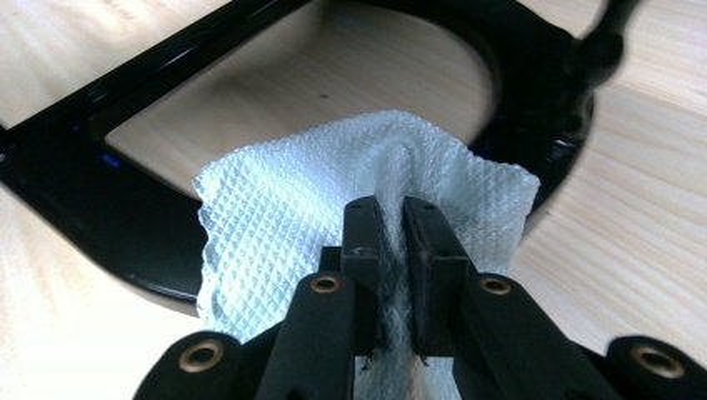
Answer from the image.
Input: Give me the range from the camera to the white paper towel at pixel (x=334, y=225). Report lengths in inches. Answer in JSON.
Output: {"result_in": 4.2}
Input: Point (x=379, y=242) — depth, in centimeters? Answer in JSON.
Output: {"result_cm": 7.9}
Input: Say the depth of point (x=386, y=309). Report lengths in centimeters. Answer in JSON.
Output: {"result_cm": 8.4}
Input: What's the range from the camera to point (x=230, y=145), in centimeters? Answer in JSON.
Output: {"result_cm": 17.9}
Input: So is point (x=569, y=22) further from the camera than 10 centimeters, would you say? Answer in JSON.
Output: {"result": true}
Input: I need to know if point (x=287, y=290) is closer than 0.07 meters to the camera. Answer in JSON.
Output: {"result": false}
